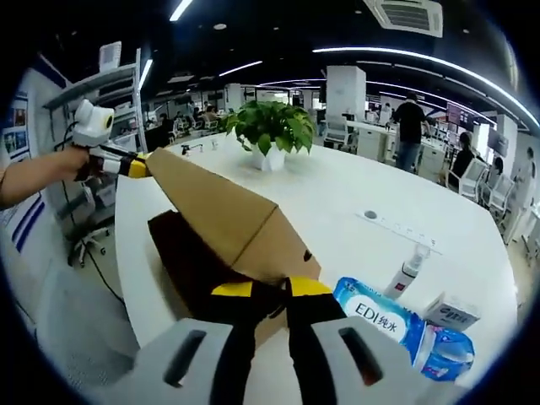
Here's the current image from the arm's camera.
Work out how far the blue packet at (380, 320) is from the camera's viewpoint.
The blue packet at (380, 320) sits about 16.7 cm away.

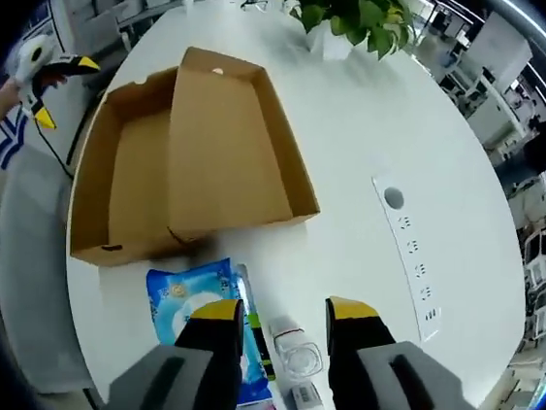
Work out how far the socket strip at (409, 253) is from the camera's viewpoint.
The socket strip at (409, 253) sits about 26.1 cm away.

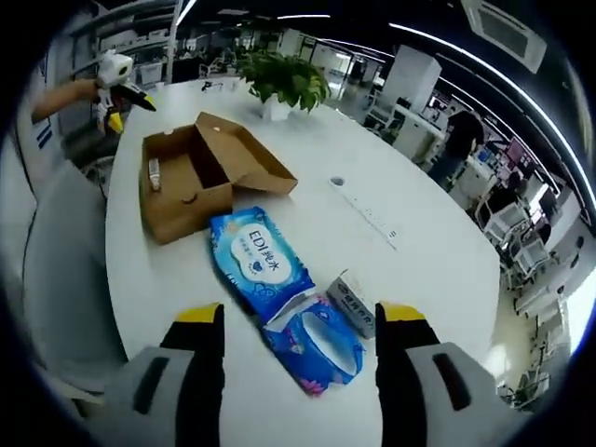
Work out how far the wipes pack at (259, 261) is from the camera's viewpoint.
The wipes pack at (259, 261) sits about 28.5 cm away.

